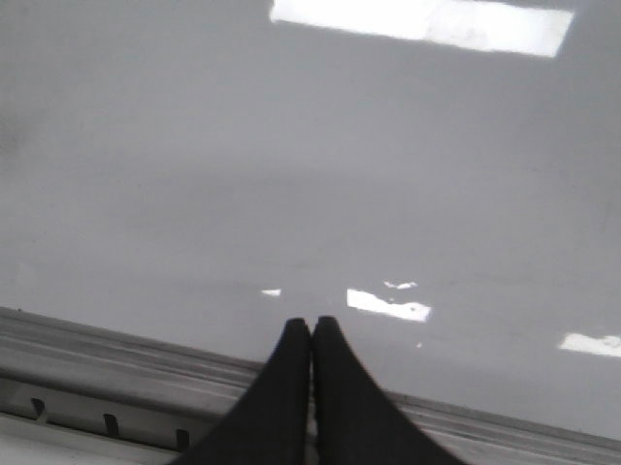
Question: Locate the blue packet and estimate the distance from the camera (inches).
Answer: I can't spot any blue packet.

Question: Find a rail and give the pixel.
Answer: <116, 364>

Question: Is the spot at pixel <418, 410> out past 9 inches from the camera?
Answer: No.

